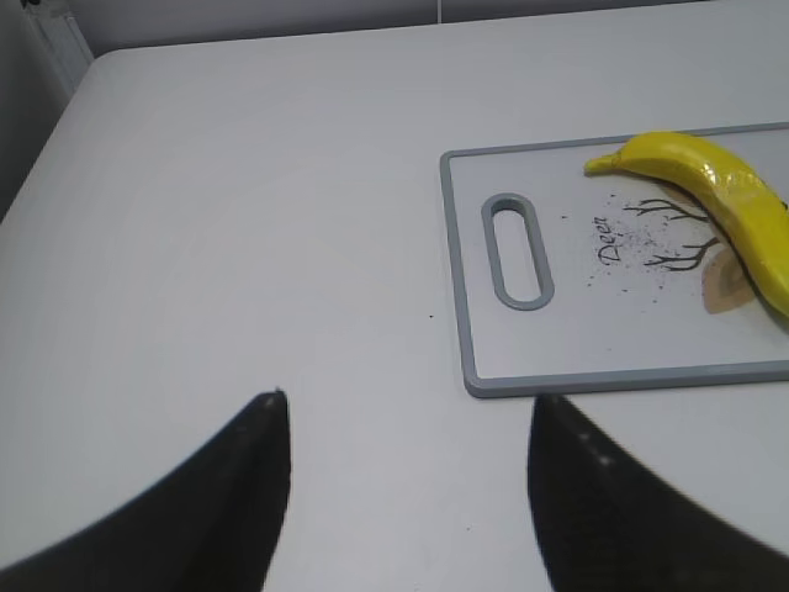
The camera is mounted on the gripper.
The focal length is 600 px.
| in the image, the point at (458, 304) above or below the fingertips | above |
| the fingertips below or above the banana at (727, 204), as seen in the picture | below |
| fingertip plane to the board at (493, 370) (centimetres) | 23 |
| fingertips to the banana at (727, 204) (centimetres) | 38 |
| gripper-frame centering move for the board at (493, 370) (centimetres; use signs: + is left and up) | -6, -11 |
